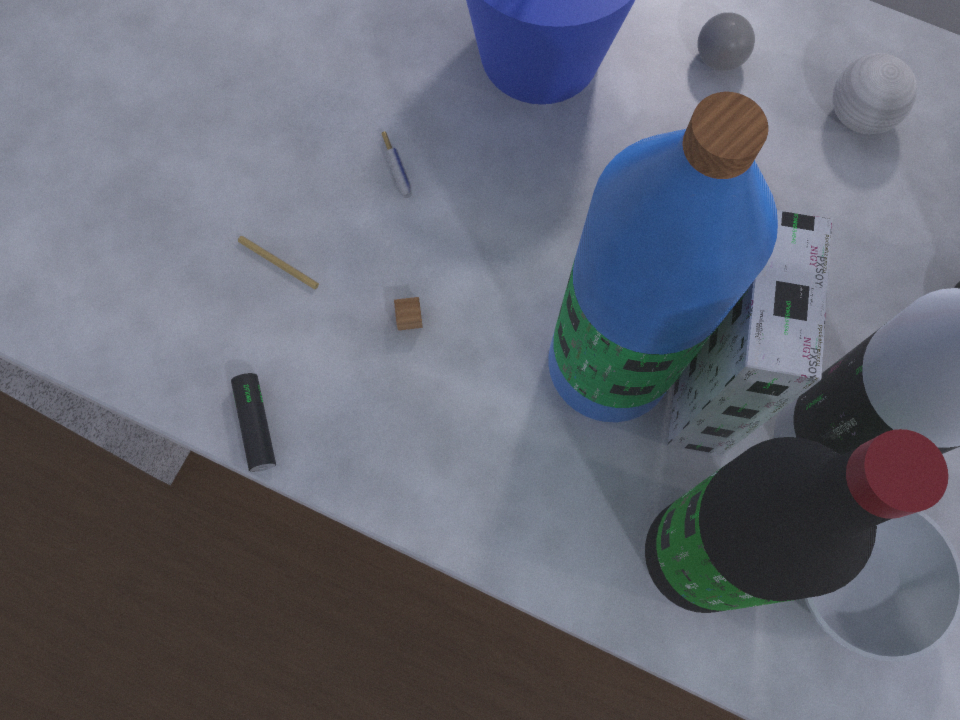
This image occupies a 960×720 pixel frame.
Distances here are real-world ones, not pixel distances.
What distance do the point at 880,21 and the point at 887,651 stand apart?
0.489 m

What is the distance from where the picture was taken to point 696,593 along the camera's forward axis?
21.24 inches

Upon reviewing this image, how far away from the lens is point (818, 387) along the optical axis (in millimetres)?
572

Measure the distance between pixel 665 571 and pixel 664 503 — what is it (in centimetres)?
6.9

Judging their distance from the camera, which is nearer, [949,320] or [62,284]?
[949,320]

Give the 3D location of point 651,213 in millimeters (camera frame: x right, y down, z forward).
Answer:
(74, -63, 403)

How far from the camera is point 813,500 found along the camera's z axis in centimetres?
38.2

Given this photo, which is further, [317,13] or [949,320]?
[317,13]

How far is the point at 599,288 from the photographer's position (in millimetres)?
461

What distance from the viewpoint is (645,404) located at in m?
0.612

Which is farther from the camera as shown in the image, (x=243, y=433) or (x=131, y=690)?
(x=131, y=690)

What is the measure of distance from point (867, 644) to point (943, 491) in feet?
0.977

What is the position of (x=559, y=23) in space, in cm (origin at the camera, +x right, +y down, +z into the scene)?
(5.1, -21.7, 60.1)

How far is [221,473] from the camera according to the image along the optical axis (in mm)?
1583

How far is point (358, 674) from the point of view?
1490 millimetres

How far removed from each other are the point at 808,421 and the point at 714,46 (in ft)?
0.985

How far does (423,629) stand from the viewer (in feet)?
4.961
